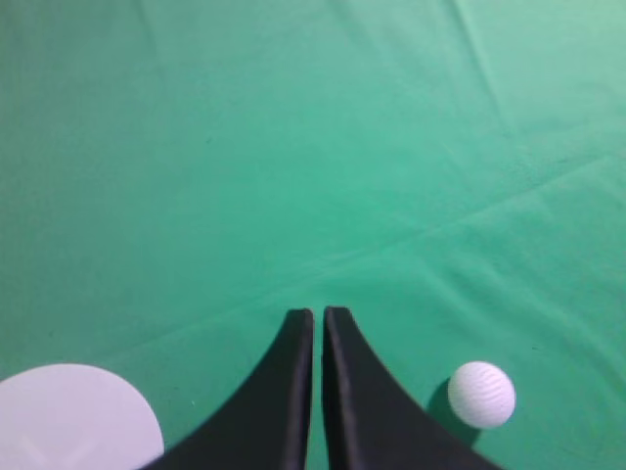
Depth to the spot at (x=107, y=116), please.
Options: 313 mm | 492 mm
313 mm
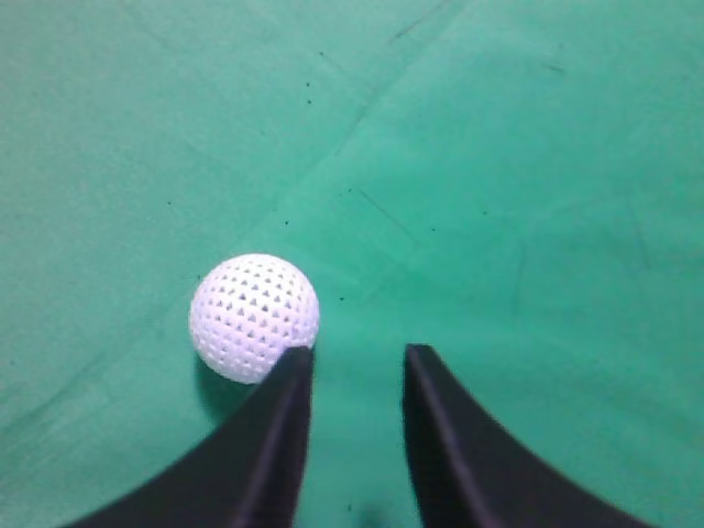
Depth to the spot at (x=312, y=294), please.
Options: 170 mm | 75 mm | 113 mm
170 mm
